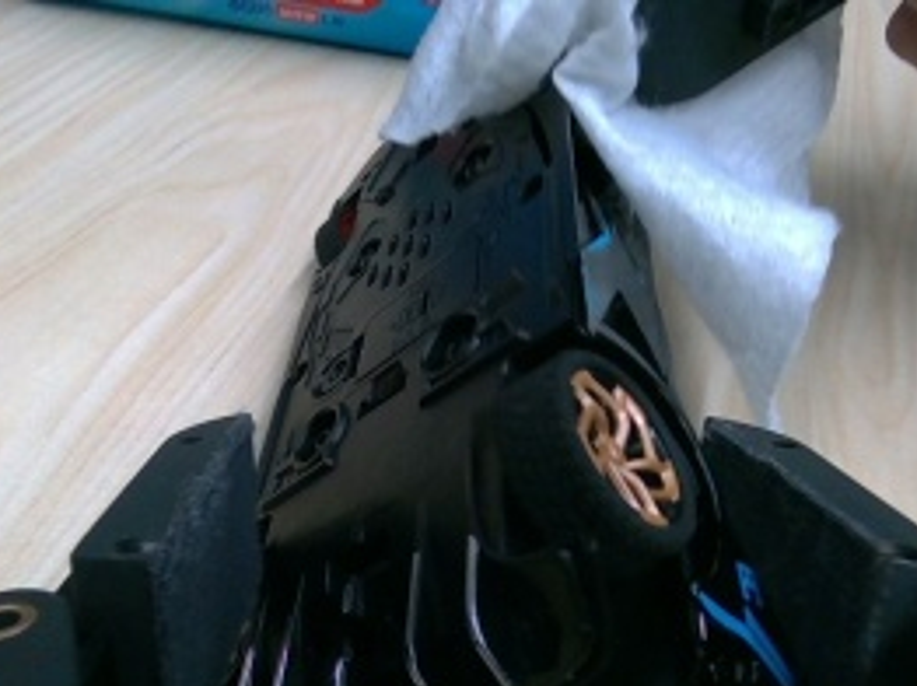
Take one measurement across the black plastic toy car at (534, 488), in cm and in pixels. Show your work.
Physical size ≈ 5.1 cm
Opposite edges: (269, 575), (691, 438)
Apparent size = √((691 − 269)² + (575 − 438)²) = 444 px
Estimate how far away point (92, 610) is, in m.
0.066
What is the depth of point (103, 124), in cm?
20.6
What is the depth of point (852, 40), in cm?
31.1
